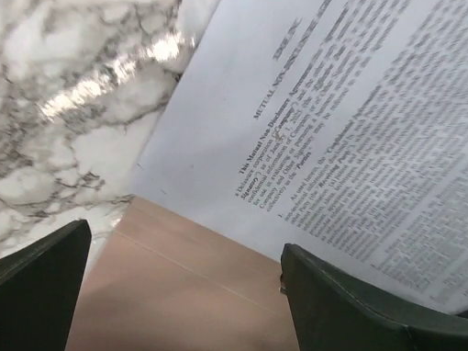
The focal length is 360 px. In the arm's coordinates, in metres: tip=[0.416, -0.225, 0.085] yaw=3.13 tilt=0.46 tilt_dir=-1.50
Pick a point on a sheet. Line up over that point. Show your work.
Sheet: pixel (323, 126)
Where the gripper would land: (189, 193)
Error right in the picture ≈ 0.070 m
Error up in the picture ≈ 0.040 m
Picture right, in the arm's axes = (cos(yaw), sin(yaw)) = (cos(3.13), sin(3.13)) = (-1.000, 0.012)
Picture up, in the arm's axes = (-sin(yaw), cos(yaw)) = (-0.012, -1.000)
Move = error right × picture right + error up × picture up = 0.070 × (-1.000, 0.012) + 0.040 × (-0.012, -1.000) = (-0.070, -0.039) m
New position = tip + move = (0.416, -0.225) + (-0.070, -0.039) = (0.346, -0.264) m
Distance to move = √((-0.070)² + (-0.039)²) = 0.080 m
Lined up already (within 0.02 m)? 0.080 ≥ 0.02, so no
